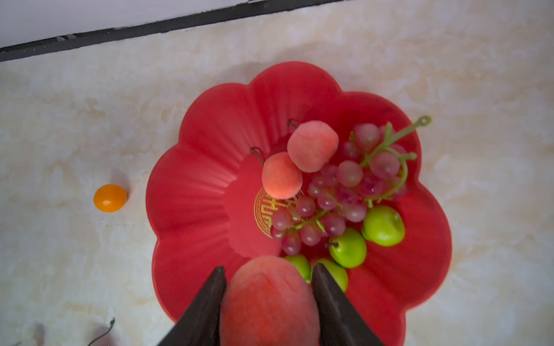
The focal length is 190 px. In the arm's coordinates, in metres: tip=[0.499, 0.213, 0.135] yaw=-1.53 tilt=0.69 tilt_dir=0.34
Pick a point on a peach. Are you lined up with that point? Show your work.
Peach: pixel (270, 302)
Going straight down, the gripper lands at: (267, 275)
Offset right in the image ≈ 0.006 m
Offset up in the image ≈ -0.002 m
Image right, in the arm's axes = (cos(yaw), sin(yaw)) = (cos(-1.53), sin(-1.53)) = (0.041, -0.999)
Image up, in the arm's axes = (-sin(yaw), cos(yaw)) = (0.999, 0.041)
Move = offset right × image right + offset up × image up = 0.006 × (0.041, -0.999) + (-0.002) × (0.999, 0.041) = (-0.002, -0.006) m
Goal = tip + move = (0.499, 0.213) + (-0.002, -0.006) = (0.497, 0.207) m
Distance to move = √((-0.002)² + (-0.006)²) = 0.006 m
Lined up (within 0.02 m)? 0.006 < 0.02, so yes
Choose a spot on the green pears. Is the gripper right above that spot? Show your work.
Green pears: pixel (347, 247)
Going straight down, the gripper lands at: (267, 275)
Offset right in the image ≈ 0.049 m
Offset up in the image ≈ -0.002 m
Image right, in the arm's axes = (cos(yaw), sin(yaw)) = (cos(-1.53), sin(-1.53)) = (0.041, -0.999)
Image up, in the arm's axes = (-sin(yaw), cos(yaw)) = (0.999, 0.041)
Move = offset right × image right + offset up × image up = 0.049 × (0.041, -0.999) + (-0.002) × (0.999, 0.041) = (0.000, -0.049) m
Goal = tip + move = (0.499, 0.213) + (0.000, -0.049) = (0.499, 0.164) m
Distance to move = √(0.000² + (-0.049)²) = 0.049 m
Lined up (within 0.02 m)? 0.049 ≥ 0.02, so no
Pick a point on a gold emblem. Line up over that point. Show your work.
Gold emblem: pixel (264, 210)
Going straight down, the gripper lands at: (267, 275)
Offset right in the image ≈ -0.032 m
Offset up in the image ≈ 0.026 m
Image right, in the arm's axes = (cos(yaw), sin(yaw)) = (cos(-1.53), sin(-1.53)) = (0.041, -0.999)
Image up, in the arm's axes = (-sin(yaw), cos(yaw)) = (0.999, 0.041)
Move = offset right × image right + offset up × image up = -0.032 × (0.041, -0.999) + 0.026 × (0.999, 0.041) = (0.025, 0.033) m
Goal = tip + move = (0.499, 0.213) + (0.025, 0.033) = (0.524, 0.246) m
Distance to move = √(0.025² + 0.033²) = 0.041 m
Lined up before moving (within 0.02 m)? 0.041 ≥ 0.02, so no
